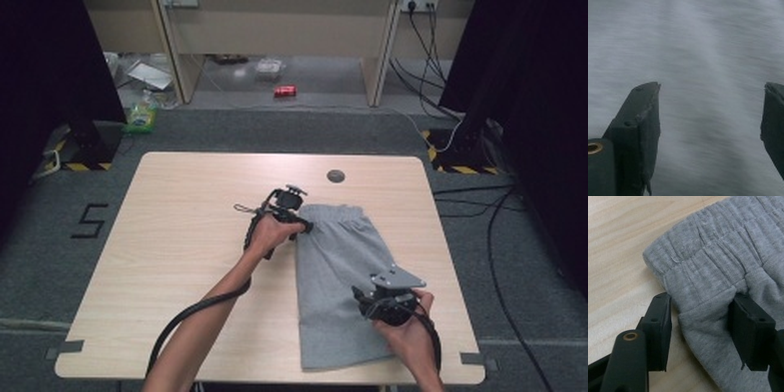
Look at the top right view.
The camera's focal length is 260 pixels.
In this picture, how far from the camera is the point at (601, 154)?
That's 2.6 in.
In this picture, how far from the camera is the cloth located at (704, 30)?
That's 7.7 in.
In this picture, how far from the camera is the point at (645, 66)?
That's 6.8 in.
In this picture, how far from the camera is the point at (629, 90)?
That's 6.5 in.
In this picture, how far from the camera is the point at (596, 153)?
That's 2.6 in.
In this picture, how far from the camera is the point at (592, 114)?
That's 6.2 in.
